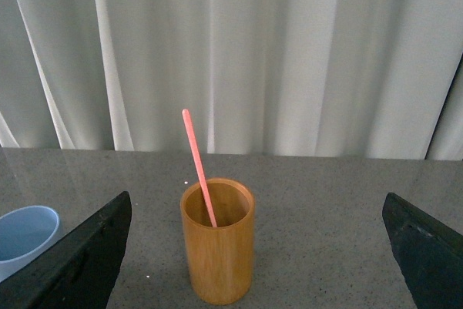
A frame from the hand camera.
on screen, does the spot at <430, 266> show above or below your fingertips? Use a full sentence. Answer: In the photo, the spot at <430, 266> is below the fingertips.
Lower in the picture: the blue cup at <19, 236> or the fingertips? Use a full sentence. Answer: In the picture, the blue cup at <19, 236> appears lower than the fingertips.
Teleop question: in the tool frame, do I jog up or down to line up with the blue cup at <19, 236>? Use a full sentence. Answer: In the gripper frame, the vertical direction toward the blue cup at <19, 236> is down.
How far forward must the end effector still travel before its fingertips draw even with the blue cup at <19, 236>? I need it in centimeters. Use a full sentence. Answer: Ignoring sideways offset, the blue cup at <19, 236> is ahead of the fingertips along the gripper's pointing direction by 17.7 cm.
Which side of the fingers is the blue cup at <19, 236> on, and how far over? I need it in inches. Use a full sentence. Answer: The off-center distance of the blue cup at <19, 236> from the gripper centerline is 10.1 in to the left.
